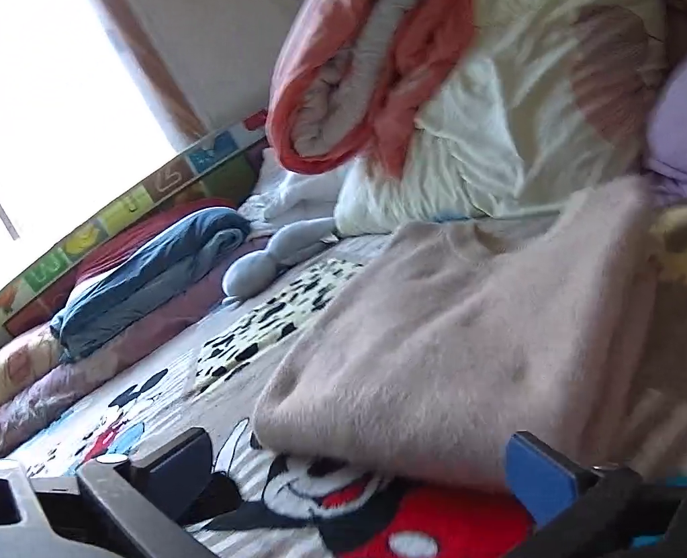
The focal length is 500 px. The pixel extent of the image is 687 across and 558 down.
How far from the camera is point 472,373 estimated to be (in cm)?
21.7

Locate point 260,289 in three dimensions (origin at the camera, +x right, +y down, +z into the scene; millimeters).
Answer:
(-152, 18, 917)

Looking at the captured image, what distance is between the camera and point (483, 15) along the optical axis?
54.1cm

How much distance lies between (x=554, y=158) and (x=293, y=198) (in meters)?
0.77

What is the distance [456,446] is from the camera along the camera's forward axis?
193mm

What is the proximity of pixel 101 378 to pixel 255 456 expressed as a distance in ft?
2.88

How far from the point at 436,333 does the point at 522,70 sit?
32.9cm

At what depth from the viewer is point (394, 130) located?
2.078ft

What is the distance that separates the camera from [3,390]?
112.9 centimetres

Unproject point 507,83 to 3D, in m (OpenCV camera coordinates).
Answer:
(0.161, -0.198, 0.456)

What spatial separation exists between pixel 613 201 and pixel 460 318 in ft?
0.40

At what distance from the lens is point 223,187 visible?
5.117ft

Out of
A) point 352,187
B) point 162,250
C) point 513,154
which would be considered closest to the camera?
point 513,154

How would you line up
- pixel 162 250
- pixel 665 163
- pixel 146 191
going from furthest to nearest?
pixel 146 191, pixel 162 250, pixel 665 163

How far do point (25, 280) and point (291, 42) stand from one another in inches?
48.65

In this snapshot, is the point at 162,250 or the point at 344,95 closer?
the point at 344,95

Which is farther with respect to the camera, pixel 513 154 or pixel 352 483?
pixel 513 154

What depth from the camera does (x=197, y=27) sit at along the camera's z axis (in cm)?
151.5

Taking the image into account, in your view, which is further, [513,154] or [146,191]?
[146,191]

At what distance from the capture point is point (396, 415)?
0.731 feet

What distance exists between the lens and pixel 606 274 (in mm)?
210

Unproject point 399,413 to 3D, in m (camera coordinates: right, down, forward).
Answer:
(0.026, 0.061, 0.223)

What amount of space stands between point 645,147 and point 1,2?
211.3 centimetres
